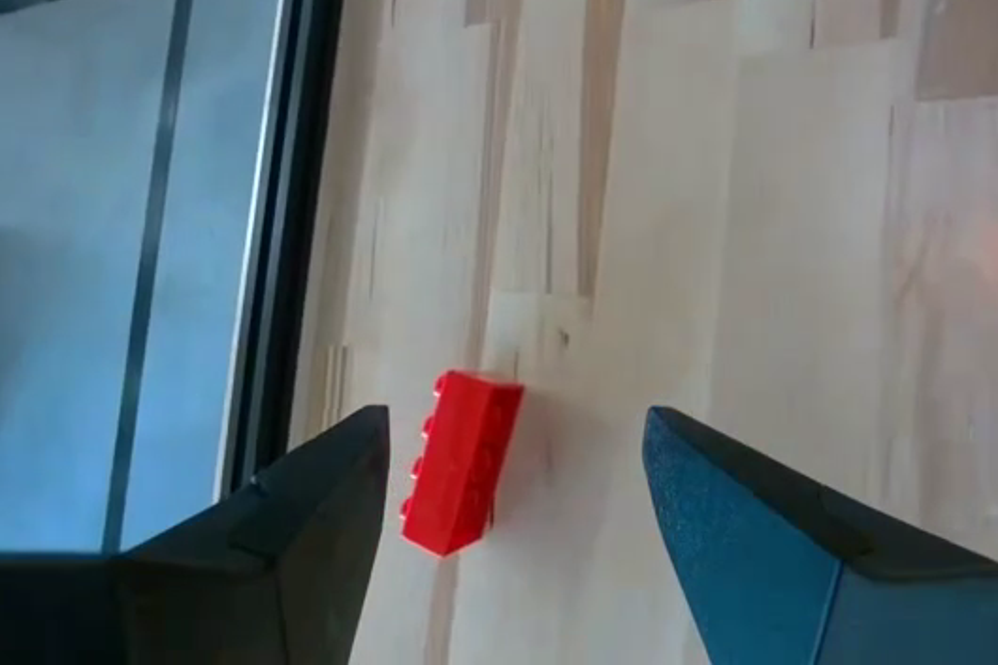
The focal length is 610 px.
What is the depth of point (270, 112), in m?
0.286
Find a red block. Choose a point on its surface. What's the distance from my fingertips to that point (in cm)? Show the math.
Where the fingertips would meet: pixel (528, 438), depth ≈ 11.0 cm
Red block: pixel (462, 464), depth ≈ 21.4 cm
Forward = object depth - fingertip depth = 21.4 - 11.0 = 10.4 cm
Right of the fingertips ≈ -1.3 cm
Down from the fingertips ≈ 2.7 cm
Distance = √(forward² + right² + down²) = √(10.4² + (-1.3)² + 2.7²) = 10.8 cm
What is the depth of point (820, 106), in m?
0.197
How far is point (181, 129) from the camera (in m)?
1.643
